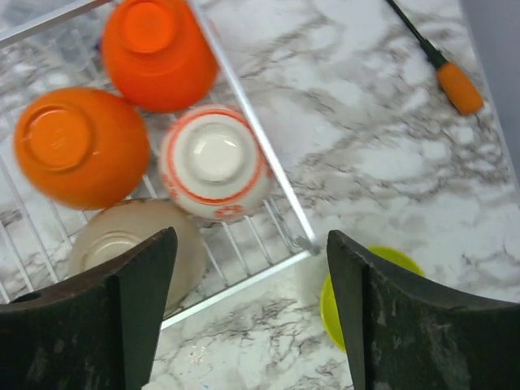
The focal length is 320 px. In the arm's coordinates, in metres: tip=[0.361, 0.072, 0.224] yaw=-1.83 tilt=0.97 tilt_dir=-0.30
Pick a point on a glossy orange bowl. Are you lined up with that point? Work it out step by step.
Glossy orange bowl: pixel (82, 148)
Spot straight below the gripper: (247, 233)
Gap right in the image ≈ -0.132 m
Gap up in the image ≈ 0.070 m
Image right, in the arm's axes = (cos(yaw), sin(yaw)) = (cos(-1.83), sin(-1.83)) = (-0.256, -0.967)
Image up, in the arm's axes = (-sin(yaw), cos(yaw)) = (0.967, -0.256)
Move = gap right × image right + gap up × image up = -0.132 × (-0.256, -0.967) + 0.070 × (0.967, -0.256) = (0.101, 0.110) m
Goal = tip + move = (0.361, 0.072) + (0.101, 0.110) = (0.462, 0.182) m
Length of the move = √(0.101² + 0.110²) = 0.149 m
Lined up (within 0.02 m)? 0.149 ≥ 0.02, so no
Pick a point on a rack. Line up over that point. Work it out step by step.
Rack: pixel (47, 53)
Spot straight below the gripper: (247, 233)
Gap right in the image ≈ -0.224 m
Gap up in the image ≈ 0.203 m
Image right, in the arm's axes = (cos(yaw), sin(yaw)) = (cos(-1.83), sin(-1.83)) = (-0.256, -0.967)
Image up, in the arm's axes = (-sin(yaw), cos(yaw)) = (0.967, -0.256)
Move = gap right × image right + gap up × image up = -0.224 × (-0.256, -0.967) + 0.203 × (0.967, -0.256) = (0.254, 0.165) m
Goal = tip + move = (0.361, 0.072) + (0.254, 0.165) = (0.615, 0.237) m
Length of the move = √(0.254² + 0.165²) = 0.303 m
Lined up before moving (within 0.02 m)? 0.303 ≥ 0.02, so no
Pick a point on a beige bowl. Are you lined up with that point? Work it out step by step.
Beige bowl: pixel (123, 225)
Spot straight below the gripper: (247, 233)
Gap right in the image ≈ -0.096 m
Gap up in the image ≈ 0.009 m
Image right, in the arm's axes = (cos(yaw), sin(yaw)) = (cos(-1.83), sin(-1.83)) = (-0.256, -0.967)
Image up, in the arm's axes = (-sin(yaw), cos(yaw)) = (0.967, -0.256)
Move = gap right × image right + gap up × image up = -0.096 × (-0.256, -0.967) + 0.009 × (0.967, -0.256) = (0.033, 0.091) m
Goal = tip + move = (0.361, 0.072) + (0.033, 0.091) = (0.394, 0.163) m
Length of the move = √(0.033² + 0.091²) = 0.097 m
Lined up (within 0.02 m)? 0.097 ≥ 0.02, so no
